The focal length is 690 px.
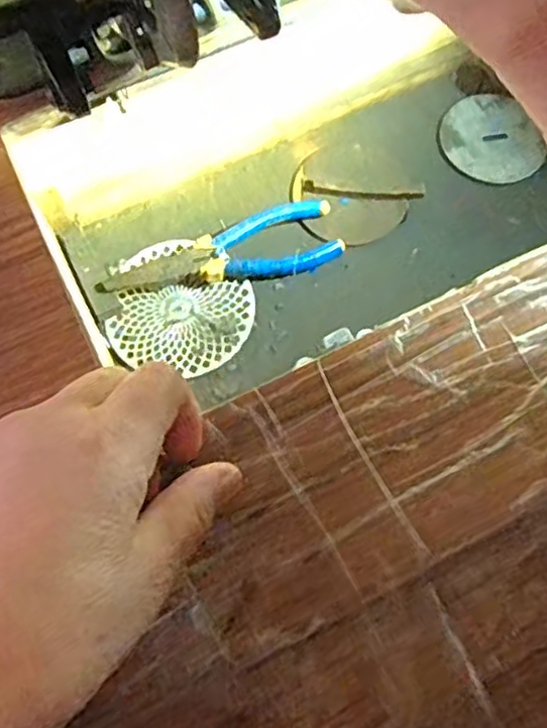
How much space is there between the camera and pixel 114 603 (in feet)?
0.690

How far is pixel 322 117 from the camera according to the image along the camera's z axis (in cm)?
57.8

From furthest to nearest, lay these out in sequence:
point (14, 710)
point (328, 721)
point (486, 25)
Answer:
1. point (328, 721)
2. point (486, 25)
3. point (14, 710)

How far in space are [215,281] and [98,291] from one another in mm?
90

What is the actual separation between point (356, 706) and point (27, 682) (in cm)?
13.1

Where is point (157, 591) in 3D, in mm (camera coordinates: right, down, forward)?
(-37, 71, 227)

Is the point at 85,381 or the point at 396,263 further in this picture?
the point at 396,263

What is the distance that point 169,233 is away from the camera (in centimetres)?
55.6

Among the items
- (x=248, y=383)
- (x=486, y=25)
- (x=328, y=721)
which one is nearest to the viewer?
(x=486, y=25)

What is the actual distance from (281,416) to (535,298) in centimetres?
13.2

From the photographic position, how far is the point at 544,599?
0.286 metres

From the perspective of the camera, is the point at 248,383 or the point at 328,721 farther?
the point at 248,383

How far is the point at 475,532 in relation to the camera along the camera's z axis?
291 mm

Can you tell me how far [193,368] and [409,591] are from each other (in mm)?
273

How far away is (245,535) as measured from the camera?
288 millimetres

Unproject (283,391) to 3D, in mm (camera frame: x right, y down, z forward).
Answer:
(4, 11, 308)

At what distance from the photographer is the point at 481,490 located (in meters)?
0.296

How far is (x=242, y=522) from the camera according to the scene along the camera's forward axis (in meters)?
0.289

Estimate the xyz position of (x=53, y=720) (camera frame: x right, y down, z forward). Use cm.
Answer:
(-5.9, 9.5, 19.5)

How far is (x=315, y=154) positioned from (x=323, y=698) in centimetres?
42.8

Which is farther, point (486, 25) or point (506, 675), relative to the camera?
point (506, 675)

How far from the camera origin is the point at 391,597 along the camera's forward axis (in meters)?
0.282
